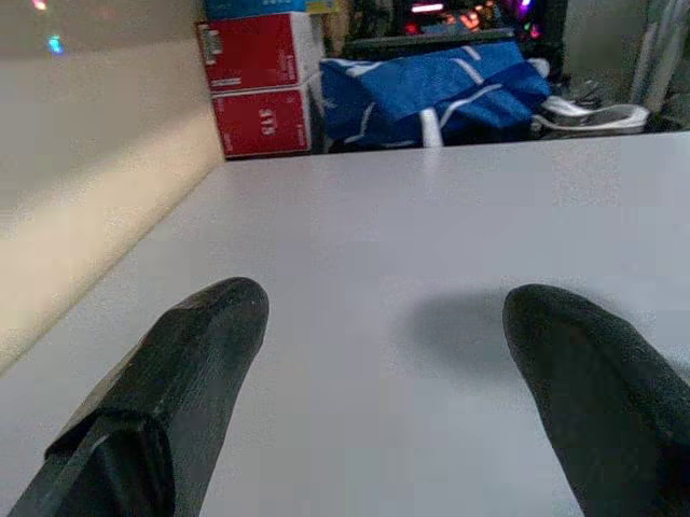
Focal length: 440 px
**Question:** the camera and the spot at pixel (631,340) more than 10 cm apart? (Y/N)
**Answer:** N.

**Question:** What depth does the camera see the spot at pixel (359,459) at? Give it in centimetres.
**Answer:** Around 22.4 cm.

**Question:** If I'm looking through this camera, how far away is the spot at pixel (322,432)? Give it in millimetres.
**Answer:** Around 240 mm.

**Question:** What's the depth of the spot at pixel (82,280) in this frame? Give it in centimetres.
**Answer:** Around 40.3 cm.

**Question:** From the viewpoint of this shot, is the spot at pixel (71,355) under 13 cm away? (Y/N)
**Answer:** N.

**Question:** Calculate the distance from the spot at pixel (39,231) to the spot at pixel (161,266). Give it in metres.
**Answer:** Around 0.103 m.

